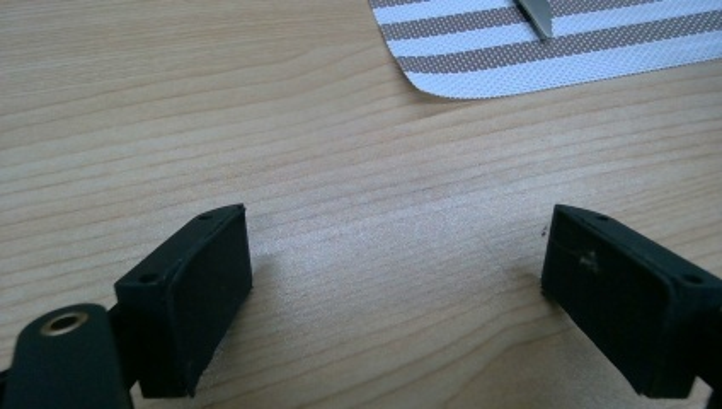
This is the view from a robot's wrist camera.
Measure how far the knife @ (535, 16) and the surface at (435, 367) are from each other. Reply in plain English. Just about 0.141 m.
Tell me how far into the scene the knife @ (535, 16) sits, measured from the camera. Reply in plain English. Its depth is about 0.150 m.
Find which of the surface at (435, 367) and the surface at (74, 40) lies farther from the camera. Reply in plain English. Farther: the surface at (74, 40)
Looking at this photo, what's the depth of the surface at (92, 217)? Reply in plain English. It's roughly 0.112 m from the lens.
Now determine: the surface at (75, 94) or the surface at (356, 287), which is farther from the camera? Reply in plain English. The surface at (75, 94) is the more distant one.
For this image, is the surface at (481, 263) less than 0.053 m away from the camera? No.
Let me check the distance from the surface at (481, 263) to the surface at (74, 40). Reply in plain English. That's roughly 0.176 m.
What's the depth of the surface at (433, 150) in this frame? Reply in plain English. Approximately 0.123 m.
